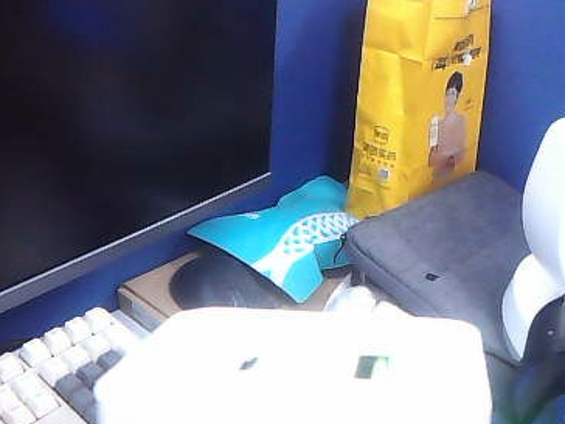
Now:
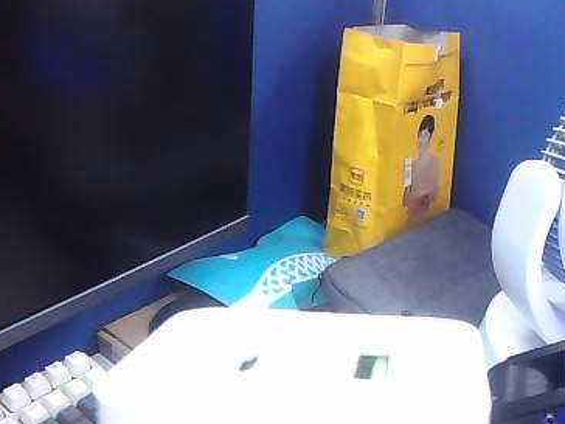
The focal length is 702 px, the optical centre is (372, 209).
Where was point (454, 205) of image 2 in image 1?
[479, 167]
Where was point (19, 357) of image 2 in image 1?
[42, 308]
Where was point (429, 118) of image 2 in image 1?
[457, 75]
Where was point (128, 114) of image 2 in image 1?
[147, 63]
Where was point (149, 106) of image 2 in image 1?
[170, 55]
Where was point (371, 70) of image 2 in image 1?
[398, 24]
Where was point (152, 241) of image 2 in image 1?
[173, 197]
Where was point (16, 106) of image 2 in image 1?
[31, 51]
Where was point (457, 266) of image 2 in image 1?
[483, 229]
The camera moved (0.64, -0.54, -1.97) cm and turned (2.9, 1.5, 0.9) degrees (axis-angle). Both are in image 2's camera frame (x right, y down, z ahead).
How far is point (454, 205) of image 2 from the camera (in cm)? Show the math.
Same point in image 1: (479, 167)
Lens distortion: small
Corrected for the turn = (479, 167) rotated by (-2.9, -1.5, -0.9) degrees = (460, 201)
Shift in x = 460 − 454 = 6 px, too small to triangulate
Depth ≈ 93.9 cm
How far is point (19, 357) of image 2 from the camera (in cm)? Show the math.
Same point in image 1: (42, 308)
Lens distortion: small
Corrected for the turn = (42, 308) rotated by (-2.9, -1.5, -0.9) degrees = (18, 352)
Shift in y = 352 − 357 = -5 px, too small to triangulate
Depth ≈ 64.1 cm
